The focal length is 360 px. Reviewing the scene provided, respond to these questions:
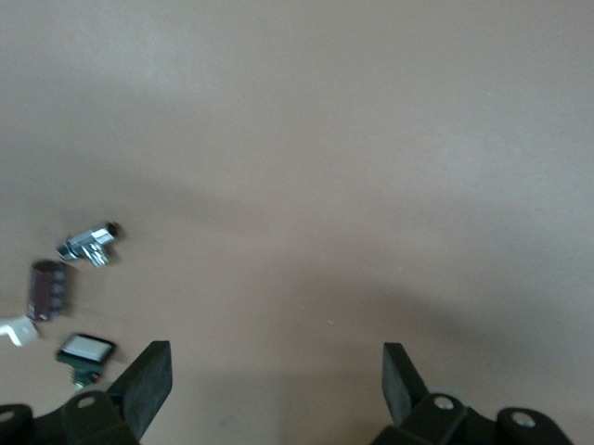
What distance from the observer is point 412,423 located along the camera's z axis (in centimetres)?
9.4

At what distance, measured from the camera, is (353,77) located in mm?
335

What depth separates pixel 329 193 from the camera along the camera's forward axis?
36.2 centimetres

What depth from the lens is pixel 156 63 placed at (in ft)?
1.11

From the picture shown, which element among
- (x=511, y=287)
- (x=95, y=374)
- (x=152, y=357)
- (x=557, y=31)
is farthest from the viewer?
(x=95, y=374)

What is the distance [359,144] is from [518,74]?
0.517 ft

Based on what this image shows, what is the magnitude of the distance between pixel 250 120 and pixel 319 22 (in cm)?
10.8

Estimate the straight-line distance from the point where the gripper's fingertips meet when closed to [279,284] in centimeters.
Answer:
22.4

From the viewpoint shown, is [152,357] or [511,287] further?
[511,287]

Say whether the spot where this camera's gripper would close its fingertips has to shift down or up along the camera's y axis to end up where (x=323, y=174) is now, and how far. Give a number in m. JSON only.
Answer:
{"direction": "up", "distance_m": 0.114}

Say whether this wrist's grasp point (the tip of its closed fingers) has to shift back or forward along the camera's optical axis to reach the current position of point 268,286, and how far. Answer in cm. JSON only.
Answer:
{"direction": "forward", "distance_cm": 22.4}

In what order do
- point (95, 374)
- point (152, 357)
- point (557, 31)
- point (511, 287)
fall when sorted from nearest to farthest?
point (152, 357) → point (557, 31) → point (511, 287) → point (95, 374)

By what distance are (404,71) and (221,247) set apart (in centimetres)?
24.9

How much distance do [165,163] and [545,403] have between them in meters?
0.50

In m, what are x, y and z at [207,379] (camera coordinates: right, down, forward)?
(-0.108, 0.180, 0.420)

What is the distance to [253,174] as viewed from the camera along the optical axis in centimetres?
36.0

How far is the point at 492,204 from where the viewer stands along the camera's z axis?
1.181 feet

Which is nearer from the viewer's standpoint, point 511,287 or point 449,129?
point 449,129

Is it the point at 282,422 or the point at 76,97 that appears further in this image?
the point at 282,422

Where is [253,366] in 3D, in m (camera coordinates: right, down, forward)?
(-0.053, 0.162, 0.414)

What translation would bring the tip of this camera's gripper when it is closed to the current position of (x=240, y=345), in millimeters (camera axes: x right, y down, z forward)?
(-57, 73, 243)

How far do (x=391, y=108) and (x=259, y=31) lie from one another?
0.14 m

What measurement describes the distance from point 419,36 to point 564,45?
13.1 cm

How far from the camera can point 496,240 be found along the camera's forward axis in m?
0.37

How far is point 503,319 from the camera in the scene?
1.280ft

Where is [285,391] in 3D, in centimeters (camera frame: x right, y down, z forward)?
(-1.7, 19.4, 42.1)

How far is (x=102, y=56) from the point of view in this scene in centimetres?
33.7
